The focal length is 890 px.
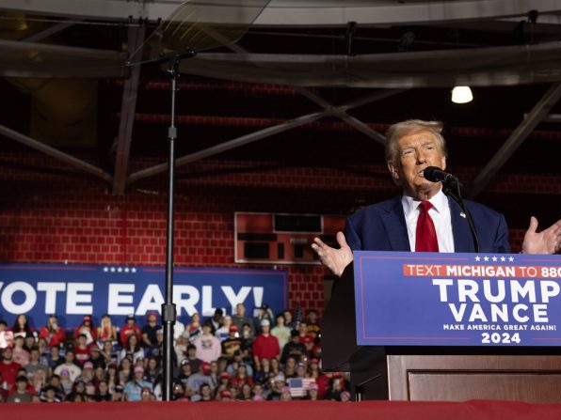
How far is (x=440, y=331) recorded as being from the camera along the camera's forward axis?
93.9 inches

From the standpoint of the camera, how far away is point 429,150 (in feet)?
10.8

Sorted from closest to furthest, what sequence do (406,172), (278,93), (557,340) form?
(557,340), (406,172), (278,93)

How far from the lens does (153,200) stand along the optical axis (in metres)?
14.2

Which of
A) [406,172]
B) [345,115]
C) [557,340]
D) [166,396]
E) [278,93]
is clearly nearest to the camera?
[557,340]

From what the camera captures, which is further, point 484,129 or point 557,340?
point 484,129

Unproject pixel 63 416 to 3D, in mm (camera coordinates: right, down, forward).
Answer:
(-449, 429, 1856)

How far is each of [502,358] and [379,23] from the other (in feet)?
25.3

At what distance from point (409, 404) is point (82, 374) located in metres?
10.1

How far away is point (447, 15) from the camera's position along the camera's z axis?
9.60m

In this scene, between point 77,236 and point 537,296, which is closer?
point 537,296

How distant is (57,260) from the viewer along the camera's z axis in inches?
531

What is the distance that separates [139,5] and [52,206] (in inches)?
225

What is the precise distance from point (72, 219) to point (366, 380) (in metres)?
11.7

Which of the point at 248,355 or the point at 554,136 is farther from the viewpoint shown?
the point at 554,136

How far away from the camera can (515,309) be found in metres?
2.44

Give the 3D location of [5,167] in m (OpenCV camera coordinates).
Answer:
(-4.28, -0.66, 13.94)

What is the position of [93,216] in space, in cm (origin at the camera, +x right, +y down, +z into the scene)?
(-290, 10, 1390)

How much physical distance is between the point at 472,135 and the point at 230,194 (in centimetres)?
424

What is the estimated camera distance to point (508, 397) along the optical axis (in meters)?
2.41

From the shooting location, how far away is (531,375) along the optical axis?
8.05 feet

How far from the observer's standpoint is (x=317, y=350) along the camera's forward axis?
12.5 m

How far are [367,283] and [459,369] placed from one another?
35 cm
